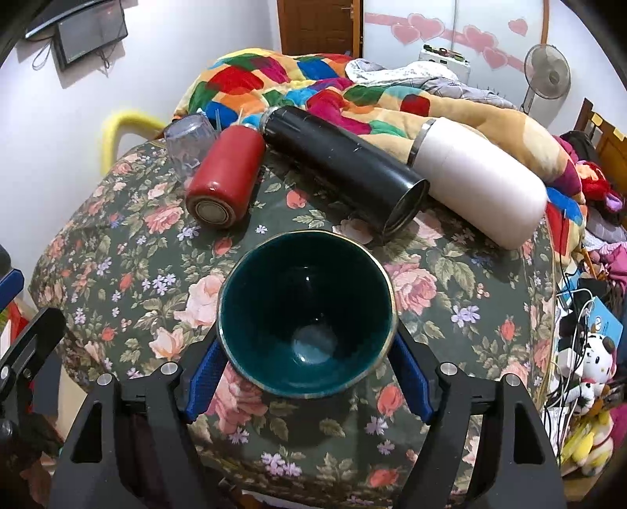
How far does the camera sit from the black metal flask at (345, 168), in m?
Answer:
0.187 m
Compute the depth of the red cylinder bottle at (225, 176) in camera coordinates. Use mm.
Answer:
194 mm
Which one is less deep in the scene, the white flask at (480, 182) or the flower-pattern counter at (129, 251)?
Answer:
the white flask
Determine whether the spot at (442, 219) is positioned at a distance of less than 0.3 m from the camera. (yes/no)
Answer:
yes
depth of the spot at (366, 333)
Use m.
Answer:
0.109 m
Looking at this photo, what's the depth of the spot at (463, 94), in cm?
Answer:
44.5 cm
